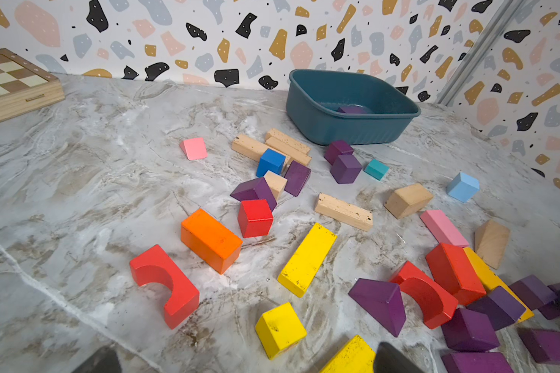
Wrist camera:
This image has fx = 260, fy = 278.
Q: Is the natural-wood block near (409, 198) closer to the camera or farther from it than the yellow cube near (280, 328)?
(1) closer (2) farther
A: (2) farther
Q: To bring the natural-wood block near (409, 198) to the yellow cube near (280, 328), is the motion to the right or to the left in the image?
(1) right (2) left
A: (2) left
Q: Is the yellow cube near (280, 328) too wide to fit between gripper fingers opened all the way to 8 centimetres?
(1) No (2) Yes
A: (1) No
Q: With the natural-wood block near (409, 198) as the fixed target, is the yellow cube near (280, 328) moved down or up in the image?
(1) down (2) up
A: (2) up
